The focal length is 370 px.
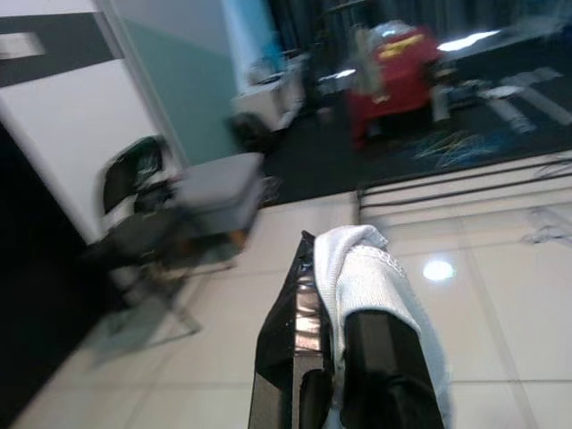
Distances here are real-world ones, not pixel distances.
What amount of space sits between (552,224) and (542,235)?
0.07 meters

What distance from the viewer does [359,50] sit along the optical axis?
113.9 cm

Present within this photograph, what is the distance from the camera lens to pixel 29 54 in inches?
47.85

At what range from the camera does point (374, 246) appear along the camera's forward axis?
0.09 metres

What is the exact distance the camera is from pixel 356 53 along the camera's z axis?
3.755ft

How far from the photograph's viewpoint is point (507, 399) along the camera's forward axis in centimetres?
81.3

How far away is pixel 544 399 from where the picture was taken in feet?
2.61

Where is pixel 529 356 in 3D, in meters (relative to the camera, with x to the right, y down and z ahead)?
(0.576, 0.341, 0.871)

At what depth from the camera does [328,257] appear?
0.274ft

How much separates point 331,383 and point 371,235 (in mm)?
44

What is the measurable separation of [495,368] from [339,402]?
3.270 ft

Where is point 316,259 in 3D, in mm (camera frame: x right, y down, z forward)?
(6, 11, 85)

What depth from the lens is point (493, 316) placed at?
38.71 inches

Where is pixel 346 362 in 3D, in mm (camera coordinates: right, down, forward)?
(10, 26, 64)

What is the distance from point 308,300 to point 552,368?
1.03 meters

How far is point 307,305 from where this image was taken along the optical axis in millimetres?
73
